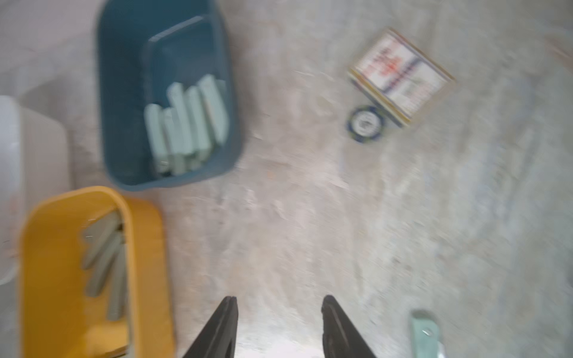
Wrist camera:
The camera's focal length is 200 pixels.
(1) Depth reading at the small printed card box @ [400, 77] in m? Round it. Just the number.
Solution: 0.22
(2) What's the as-the-crow-flies distance from the round blue chip @ [364, 124] to the loose teal knife @ [425, 331] in m? Round it. Just the number.
Solution: 0.21
(3) In this image, is the small printed card box @ [400, 77] narrower than 0.18 metres? Answer yes or no.
Solution: Yes.
